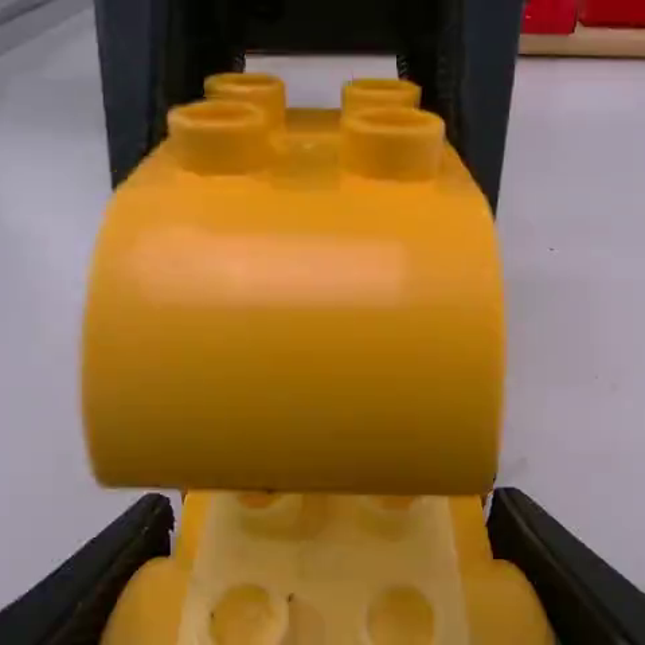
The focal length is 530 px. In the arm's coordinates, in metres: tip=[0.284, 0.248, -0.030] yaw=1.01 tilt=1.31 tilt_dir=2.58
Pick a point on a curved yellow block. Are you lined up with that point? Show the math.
Curved yellow block: pixel (293, 350)
Where the gripper would land if lowered straight down: (337, 522)
Gap right in the picture ≈ -0.004 m
Gap up in the picture ≈ -0.019 m (as if seen from straight overhead; perspective puts the point's pixel above the landing spot)
Picture right, in the arm's axes = (cos(yaw), sin(yaw)) = (cos(1.01), sin(1.01)) = (0.532, 0.847)
Picture up, in the arm's axes = (-sin(yaw), cos(yaw)) = (-0.847, 0.532)
Move = gap right × picture right + gap up × picture up = -0.004 × (0.532, 0.847) + (-0.019) × (-0.847, 0.532) = (0.014, -0.013) m
Target = tip + move = (0.284, 0.248) + (0.014, -0.013) = (0.298, 0.235) m
Distance to move = √(0.014² + (-0.013)²) = 0.019 m
Lined up (within 0.02 m)? 0.019 < 0.02, so yes
